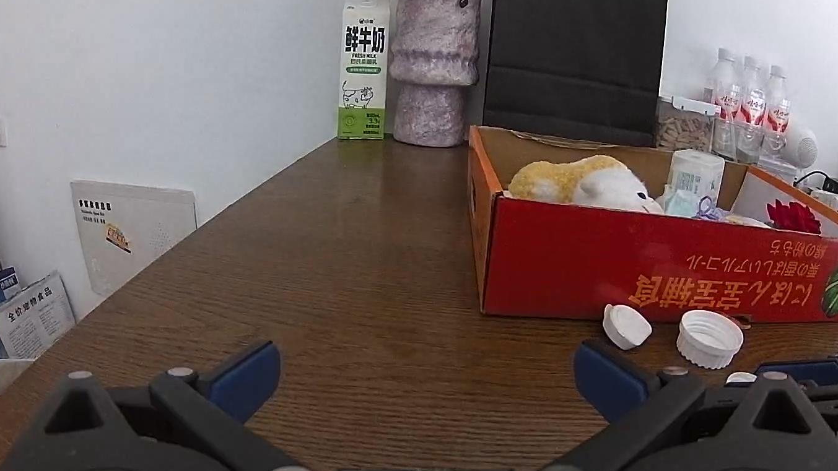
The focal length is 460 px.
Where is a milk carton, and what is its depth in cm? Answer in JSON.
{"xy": [368, 9], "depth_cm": 62.6}
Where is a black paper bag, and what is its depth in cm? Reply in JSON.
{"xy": [578, 31], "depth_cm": 58.6}
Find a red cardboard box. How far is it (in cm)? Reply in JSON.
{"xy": [550, 260], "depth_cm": 23.9}
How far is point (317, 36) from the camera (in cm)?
73.5
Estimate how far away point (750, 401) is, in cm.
7.2
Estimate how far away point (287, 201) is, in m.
0.414
